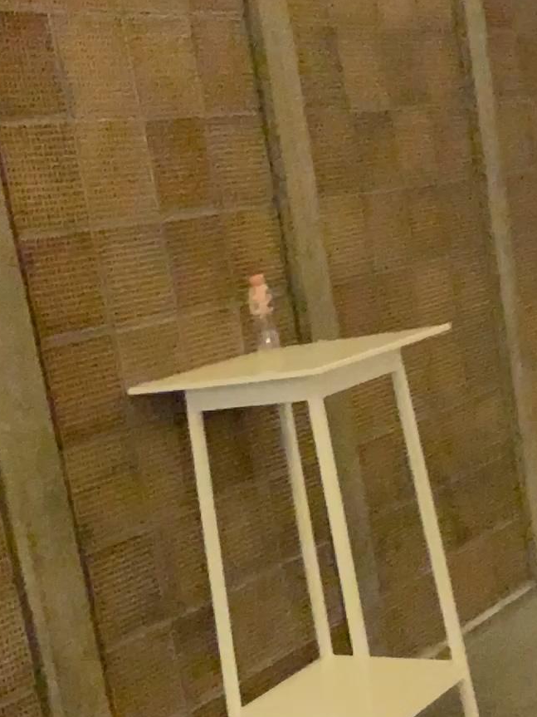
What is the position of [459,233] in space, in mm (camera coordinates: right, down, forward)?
(670, -437, 4712)

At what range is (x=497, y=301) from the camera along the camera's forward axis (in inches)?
190

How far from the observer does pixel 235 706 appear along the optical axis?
11.3 feet

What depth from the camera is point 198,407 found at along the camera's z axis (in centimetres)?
308

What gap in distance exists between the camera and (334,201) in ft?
13.5

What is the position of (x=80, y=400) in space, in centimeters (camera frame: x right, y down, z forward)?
(-45, 10, 320)

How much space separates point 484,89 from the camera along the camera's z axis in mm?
4884

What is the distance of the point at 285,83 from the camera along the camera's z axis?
13.0 ft

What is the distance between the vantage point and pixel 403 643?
4.23 metres

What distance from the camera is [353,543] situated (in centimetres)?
404

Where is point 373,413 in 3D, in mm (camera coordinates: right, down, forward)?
(319, 169, 4069)

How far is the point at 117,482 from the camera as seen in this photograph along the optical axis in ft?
10.6

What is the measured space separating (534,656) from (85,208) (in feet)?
6.89
